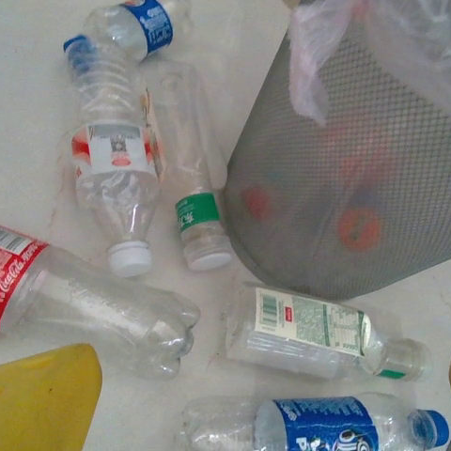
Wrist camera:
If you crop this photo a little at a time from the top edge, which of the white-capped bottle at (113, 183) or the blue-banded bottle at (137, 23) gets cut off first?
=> the blue-banded bottle
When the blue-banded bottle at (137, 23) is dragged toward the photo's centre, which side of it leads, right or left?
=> right
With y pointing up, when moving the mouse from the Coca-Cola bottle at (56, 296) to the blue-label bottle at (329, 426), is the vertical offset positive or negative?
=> negative
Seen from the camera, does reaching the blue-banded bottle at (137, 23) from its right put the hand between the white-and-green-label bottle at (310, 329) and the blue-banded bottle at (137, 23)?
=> yes
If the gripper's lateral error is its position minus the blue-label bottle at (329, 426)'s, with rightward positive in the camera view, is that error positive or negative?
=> negative
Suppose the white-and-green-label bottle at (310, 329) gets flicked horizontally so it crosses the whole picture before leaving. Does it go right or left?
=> left
